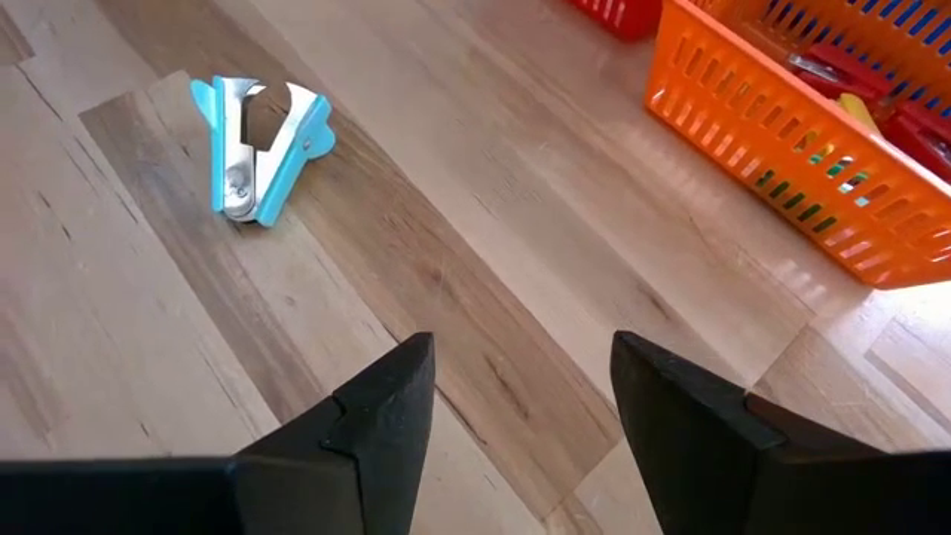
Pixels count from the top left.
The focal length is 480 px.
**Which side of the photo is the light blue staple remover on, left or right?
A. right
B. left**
B. left

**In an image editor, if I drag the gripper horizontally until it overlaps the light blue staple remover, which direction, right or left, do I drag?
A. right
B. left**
B. left

